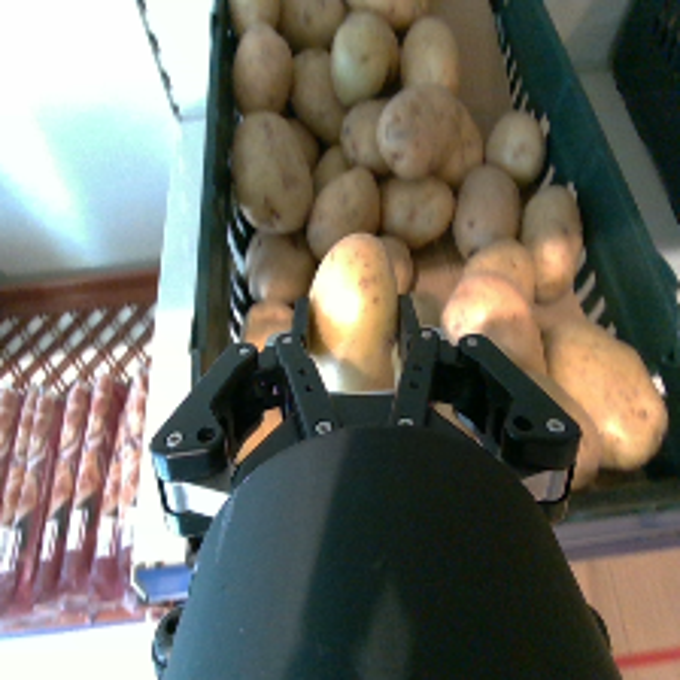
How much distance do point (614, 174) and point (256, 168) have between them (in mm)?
324

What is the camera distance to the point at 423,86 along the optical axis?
416 mm

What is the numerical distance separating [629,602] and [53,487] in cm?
101.1

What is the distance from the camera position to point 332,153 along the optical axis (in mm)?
488

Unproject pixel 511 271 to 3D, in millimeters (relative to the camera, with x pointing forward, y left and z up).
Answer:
(368, -156, 43)

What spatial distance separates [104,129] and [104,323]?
32.3 centimetres

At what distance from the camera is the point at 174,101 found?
66.0 cm

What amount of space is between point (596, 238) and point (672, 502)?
194 mm

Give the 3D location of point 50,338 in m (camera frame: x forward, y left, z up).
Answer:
(0.865, 0.602, -0.003)

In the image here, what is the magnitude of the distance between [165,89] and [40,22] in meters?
0.165

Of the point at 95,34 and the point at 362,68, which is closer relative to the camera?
the point at 362,68

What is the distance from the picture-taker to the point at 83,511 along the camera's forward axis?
0.591m

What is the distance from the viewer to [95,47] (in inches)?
23.51

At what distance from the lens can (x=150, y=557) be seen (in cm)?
42.2

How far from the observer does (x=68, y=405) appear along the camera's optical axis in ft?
2.164

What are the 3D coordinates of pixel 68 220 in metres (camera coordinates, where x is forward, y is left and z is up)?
(0.801, 0.522, 0.170)

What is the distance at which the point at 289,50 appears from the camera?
47.4 cm

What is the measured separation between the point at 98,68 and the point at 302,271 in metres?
0.449

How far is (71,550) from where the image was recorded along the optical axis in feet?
1.875

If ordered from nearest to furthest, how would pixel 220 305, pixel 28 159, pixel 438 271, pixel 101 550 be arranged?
pixel 220 305 → pixel 438 271 → pixel 101 550 → pixel 28 159

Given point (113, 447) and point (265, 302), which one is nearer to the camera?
point (265, 302)

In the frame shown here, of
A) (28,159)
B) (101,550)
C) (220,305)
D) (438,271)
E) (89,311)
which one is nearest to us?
(220,305)

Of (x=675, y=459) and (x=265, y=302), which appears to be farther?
(x=265, y=302)
